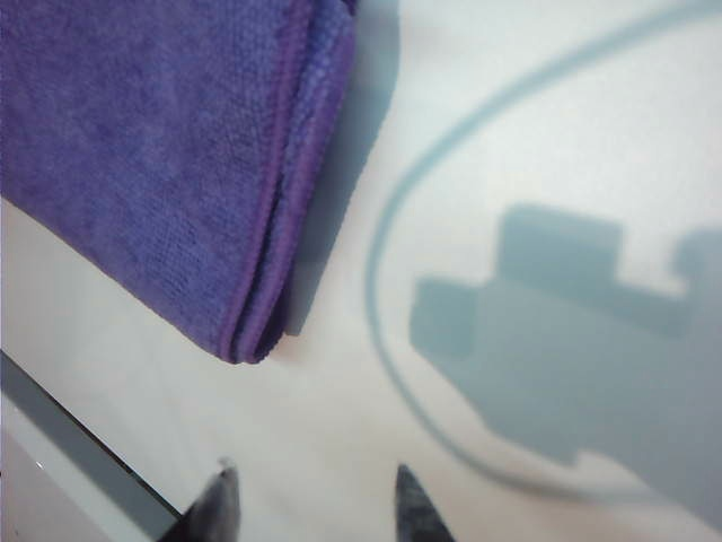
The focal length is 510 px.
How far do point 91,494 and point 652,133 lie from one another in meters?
0.39

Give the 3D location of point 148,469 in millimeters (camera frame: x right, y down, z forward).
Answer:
(-112, 102, 263)

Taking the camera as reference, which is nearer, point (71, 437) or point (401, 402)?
point (401, 402)

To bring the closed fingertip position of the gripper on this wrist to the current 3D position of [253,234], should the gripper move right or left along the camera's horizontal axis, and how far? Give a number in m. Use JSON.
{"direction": "left", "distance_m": 0.022}

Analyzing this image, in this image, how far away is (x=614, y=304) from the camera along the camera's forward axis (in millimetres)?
114

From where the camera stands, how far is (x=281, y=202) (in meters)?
0.13

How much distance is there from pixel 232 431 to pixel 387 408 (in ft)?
0.28

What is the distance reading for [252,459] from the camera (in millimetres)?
212

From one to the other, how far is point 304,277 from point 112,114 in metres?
0.08

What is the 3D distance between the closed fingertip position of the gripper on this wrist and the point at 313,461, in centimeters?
10.2

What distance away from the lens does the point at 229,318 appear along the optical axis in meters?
0.15

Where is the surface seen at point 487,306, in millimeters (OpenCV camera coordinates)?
(31, 9, 131)

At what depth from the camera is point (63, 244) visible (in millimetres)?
237

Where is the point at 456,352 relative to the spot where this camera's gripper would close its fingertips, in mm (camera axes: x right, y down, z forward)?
(33, -14, 45)

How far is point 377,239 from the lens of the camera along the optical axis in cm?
14.2

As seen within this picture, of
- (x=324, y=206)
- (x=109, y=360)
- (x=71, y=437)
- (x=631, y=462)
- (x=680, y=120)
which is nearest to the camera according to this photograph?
(x=680, y=120)

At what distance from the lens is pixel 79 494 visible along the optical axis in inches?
13.75

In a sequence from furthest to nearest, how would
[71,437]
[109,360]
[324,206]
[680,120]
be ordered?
[71,437] → [109,360] → [324,206] → [680,120]

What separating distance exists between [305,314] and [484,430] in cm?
6.6

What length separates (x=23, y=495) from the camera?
0.41 metres

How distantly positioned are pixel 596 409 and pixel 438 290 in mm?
47

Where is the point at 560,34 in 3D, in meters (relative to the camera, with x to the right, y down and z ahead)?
(0.038, -0.046, 0.102)

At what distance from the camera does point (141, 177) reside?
159 mm

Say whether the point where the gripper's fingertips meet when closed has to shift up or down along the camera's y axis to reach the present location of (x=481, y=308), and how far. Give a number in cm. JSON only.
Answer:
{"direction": "up", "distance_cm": 2.7}

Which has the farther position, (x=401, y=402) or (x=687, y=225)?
(x=401, y=402)

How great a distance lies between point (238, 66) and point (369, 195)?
4.5 centimetres

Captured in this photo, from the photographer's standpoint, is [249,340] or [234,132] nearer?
[234,132]
